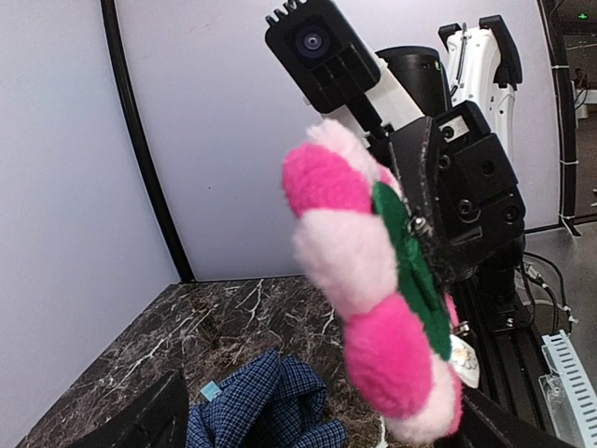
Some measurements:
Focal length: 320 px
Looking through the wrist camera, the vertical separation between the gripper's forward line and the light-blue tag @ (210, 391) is 8.6 inches down.
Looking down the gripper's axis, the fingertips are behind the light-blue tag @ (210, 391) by 6.0 inches.
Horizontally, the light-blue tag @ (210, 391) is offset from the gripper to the left.
